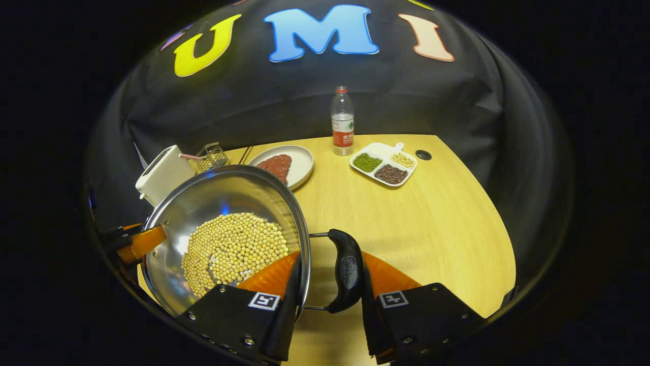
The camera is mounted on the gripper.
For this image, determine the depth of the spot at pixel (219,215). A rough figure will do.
Approximately 21 centimetres
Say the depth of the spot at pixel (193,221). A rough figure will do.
Approximately 19 centimetres
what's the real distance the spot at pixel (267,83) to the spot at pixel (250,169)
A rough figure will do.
Approximately 44 centimetres
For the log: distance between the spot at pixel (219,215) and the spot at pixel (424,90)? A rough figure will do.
Approximately 69 centimetres
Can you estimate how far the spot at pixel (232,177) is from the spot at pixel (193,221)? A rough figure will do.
Approximately 12 centimetres
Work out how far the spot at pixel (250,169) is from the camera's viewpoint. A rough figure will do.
Approximately 19 centimetres
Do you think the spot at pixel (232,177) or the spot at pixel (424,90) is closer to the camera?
The spot at pixel (232,177)
